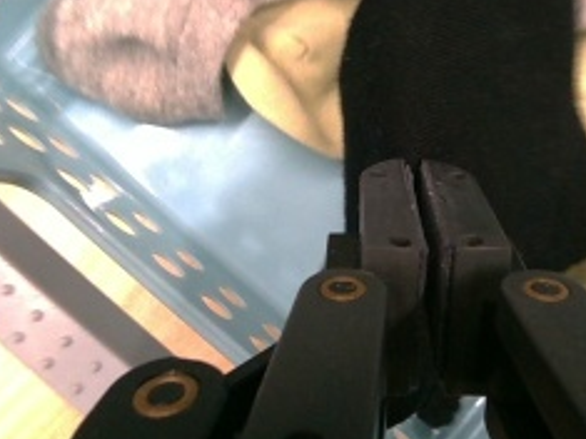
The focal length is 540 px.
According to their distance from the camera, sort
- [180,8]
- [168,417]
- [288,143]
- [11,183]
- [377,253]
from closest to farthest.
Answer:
1. [168,417]
2. [377,253]
3. [11,183]
4. [180,8]
5. [288,143]

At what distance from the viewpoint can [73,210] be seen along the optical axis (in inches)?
4.92

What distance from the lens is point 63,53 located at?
0.162 metres

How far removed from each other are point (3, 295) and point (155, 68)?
0.086 m

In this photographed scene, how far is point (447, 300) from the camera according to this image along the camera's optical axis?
0.081 m

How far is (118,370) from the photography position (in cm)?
8.9

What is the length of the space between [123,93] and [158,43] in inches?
0.81

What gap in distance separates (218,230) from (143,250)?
1.60 inches

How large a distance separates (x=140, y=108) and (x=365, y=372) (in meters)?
0.127

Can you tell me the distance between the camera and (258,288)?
0.168 metres

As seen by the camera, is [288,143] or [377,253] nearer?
[377,253]

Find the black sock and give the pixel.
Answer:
[472, 71]

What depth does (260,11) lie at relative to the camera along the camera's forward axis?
0.163 metres

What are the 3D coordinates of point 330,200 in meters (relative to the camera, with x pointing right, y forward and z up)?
(0.012, 0.167, 0.006)

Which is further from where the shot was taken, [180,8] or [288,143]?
[288,143]

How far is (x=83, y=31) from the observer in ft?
0.509

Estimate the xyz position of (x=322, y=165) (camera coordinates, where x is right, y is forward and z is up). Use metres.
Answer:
(0.010, 0.167, 0.017)

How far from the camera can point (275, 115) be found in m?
0.157
